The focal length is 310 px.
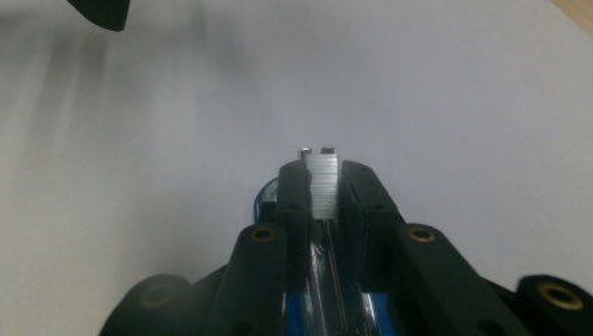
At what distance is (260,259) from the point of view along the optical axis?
0.061 meters

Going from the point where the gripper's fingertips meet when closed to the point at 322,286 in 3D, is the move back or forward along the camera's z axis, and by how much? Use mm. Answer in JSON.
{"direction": "back", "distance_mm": 29}

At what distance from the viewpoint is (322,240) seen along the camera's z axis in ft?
0.294

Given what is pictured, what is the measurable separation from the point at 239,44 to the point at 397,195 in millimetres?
157

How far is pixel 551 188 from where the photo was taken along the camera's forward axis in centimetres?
15.7

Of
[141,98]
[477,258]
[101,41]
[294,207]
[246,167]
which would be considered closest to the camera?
[294,207]

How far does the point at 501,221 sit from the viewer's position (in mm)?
147

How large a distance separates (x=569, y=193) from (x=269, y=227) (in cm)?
17.0

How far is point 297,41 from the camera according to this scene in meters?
0.226

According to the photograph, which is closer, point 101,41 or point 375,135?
point 375,135

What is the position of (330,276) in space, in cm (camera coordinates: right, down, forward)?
(1.0, 3.0, 8.4)

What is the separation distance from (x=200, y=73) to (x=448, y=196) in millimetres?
171

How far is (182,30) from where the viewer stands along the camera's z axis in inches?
9.19

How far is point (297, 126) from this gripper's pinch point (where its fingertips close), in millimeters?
75

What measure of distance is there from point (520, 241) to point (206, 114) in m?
0.180

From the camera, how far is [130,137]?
176 millimetres

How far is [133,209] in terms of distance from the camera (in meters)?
0.151

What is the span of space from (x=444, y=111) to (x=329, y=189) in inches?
5.10

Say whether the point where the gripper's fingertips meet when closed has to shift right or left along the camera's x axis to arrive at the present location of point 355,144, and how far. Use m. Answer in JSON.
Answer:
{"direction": "right", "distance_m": 0.025}

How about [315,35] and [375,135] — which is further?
[315,35]

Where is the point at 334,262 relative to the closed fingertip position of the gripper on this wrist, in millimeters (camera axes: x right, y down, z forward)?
(2, 20, -27)

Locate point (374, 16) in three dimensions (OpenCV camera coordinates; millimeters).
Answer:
(63, -122, 244)

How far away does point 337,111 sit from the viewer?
187 millimetres

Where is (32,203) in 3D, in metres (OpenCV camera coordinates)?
(-0.133, 0.018, 0.153)

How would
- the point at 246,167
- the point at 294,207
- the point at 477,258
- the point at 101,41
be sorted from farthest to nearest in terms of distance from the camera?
1. the point at 101,41
2. the point at 246,167
3. the point at 477,258
4. the point at 294,207

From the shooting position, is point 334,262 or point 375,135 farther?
point 375,135
